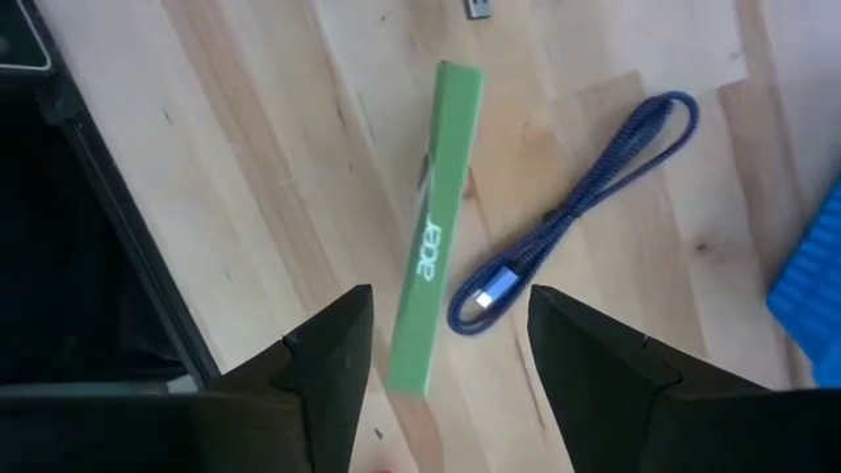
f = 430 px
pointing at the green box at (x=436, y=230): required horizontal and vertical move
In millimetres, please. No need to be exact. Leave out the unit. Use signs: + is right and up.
[-4, +8]
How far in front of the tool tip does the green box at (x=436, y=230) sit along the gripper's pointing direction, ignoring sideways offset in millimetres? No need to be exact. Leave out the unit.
35
